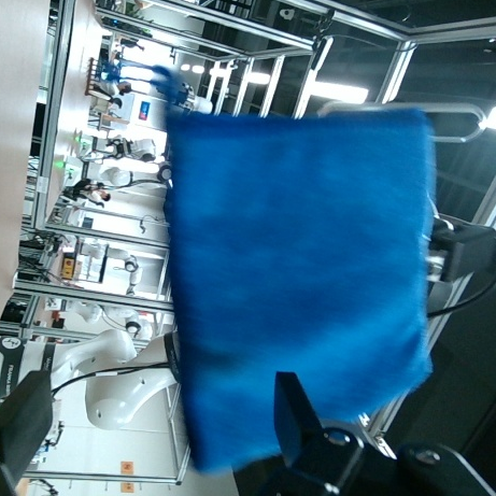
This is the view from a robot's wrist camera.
The approach-axis offset between the TCP and the towel near (299, 280) is 2.9 inches.
The end-effector-frame vertical offset from the gripper line to the towel near (299, 280) comes out to 1.4 inches up.
The left/right gap between the gripper fingers and the towel near (299, 280) measures 2.8 inches right.
